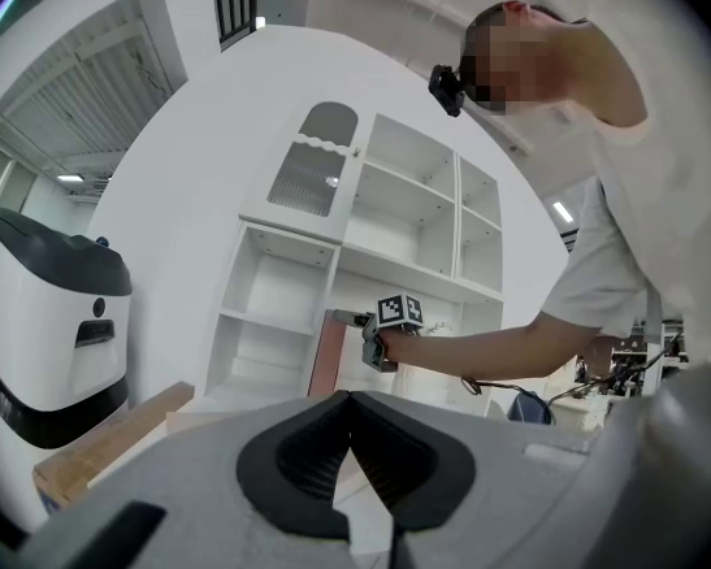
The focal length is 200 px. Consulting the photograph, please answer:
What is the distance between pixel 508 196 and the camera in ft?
4.079

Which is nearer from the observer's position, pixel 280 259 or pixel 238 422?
pixel 238 422

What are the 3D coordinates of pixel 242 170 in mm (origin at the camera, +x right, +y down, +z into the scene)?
(-506, -523, 750)

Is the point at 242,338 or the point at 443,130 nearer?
the point at 242,338

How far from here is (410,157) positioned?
884mm

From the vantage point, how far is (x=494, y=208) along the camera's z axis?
0.833 m

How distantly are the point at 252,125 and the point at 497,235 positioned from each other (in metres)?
1.325

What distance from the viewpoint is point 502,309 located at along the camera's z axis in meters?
0.700

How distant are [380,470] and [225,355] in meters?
0.632

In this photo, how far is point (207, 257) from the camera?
66.6cm

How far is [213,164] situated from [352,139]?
2.174ft

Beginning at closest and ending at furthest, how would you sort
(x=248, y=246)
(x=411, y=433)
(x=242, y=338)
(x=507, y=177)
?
(x=411, y=433) < (x=248, y=246) < (x=242, y=338) < (x=507, y=177)

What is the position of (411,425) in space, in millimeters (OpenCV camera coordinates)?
(23, 56, 66)

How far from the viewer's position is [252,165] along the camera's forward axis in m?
0.766

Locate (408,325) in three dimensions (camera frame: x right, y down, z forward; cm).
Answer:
(10.5, 8.0, 37.3)

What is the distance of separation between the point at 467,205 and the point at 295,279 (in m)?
1.042

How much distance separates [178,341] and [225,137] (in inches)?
38.92

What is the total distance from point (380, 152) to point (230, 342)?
106.4 centimetres

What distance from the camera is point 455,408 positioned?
0.747 meters

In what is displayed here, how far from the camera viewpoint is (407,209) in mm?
825

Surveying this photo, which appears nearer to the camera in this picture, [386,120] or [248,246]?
[248,246]

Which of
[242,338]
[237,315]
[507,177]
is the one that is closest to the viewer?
[237,315]

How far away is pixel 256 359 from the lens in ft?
2.161
